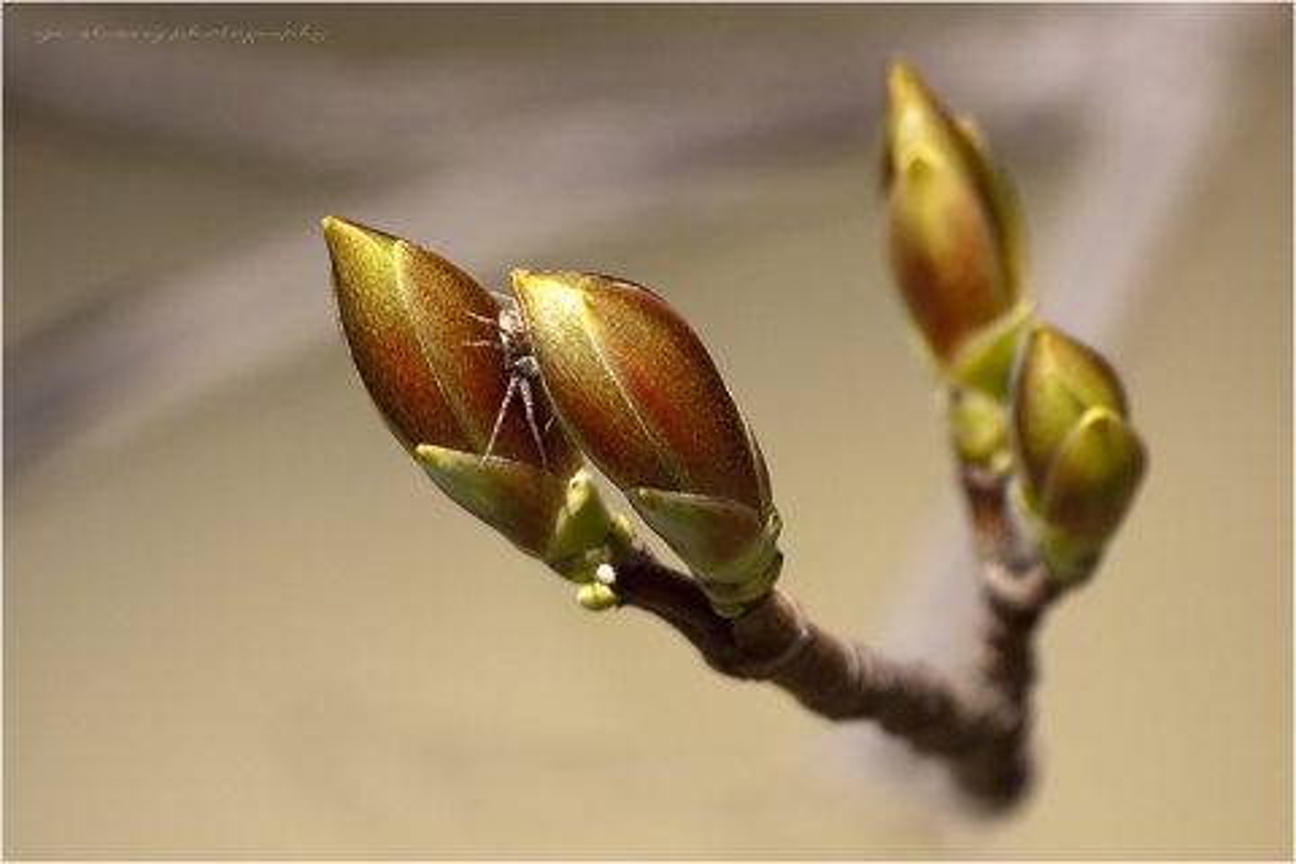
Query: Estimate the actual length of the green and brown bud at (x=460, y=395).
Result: 1.5 centimeters.
